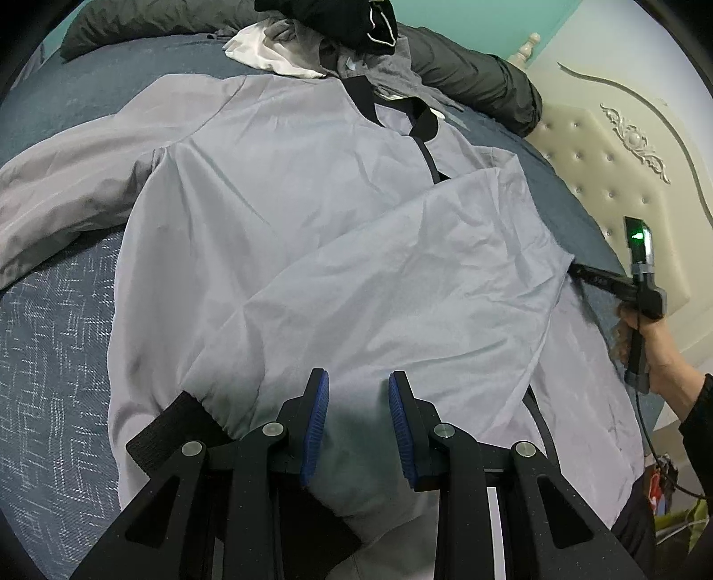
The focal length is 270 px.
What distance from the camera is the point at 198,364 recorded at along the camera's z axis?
9.8 centimetres

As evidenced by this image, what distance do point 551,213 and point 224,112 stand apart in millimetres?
664

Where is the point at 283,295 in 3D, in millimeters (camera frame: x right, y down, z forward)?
(-34, -4, 123)

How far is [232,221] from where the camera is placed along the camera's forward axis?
0.132 m

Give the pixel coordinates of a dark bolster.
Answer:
(471, 76)

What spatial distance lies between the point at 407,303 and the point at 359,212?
73 millimetres

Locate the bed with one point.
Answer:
[54,338]

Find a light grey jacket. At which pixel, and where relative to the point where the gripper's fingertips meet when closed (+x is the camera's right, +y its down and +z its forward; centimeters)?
(277, 214), offset (-4.7, -8.8, 2.2)

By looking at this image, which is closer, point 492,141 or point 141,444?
point 141,444

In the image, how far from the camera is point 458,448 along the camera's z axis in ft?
0.224

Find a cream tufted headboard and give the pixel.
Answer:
(602, 178)

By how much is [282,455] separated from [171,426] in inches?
1.92

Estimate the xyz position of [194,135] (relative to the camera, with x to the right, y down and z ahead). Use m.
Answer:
(-0.116, -0.120, 0.144)

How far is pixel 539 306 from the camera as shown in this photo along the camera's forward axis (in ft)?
0.665

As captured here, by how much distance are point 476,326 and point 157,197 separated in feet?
0.639

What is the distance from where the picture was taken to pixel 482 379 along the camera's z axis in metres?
0.145

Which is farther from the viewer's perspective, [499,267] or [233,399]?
[499,267]

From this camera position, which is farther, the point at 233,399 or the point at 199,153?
the point at 199,153

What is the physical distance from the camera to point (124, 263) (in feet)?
0.269

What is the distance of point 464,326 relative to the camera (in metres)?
0.163

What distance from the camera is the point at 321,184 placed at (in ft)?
0.586
